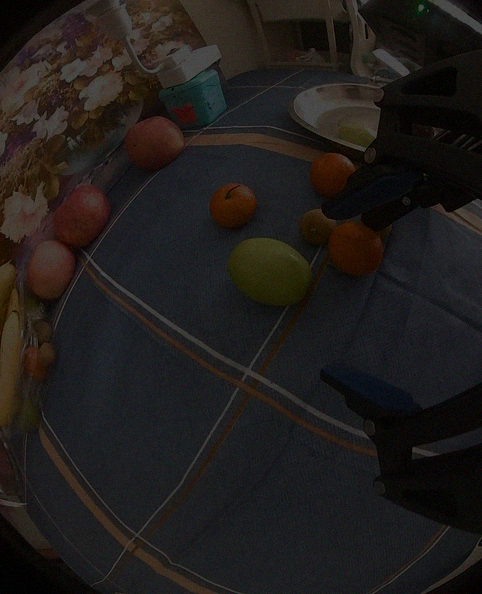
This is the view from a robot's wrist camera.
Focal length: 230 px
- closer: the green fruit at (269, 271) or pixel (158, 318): The green fruit at (269, 271)
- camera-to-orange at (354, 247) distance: 13 centimeters
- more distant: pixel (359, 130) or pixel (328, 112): Pixel (328, 112)
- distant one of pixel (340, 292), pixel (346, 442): Pixel (340, 292)
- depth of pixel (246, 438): 12 centimeters
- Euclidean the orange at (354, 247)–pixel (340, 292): 3 centimeters
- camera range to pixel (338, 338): 13 centimeters
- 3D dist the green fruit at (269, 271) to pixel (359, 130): 17 centimeters
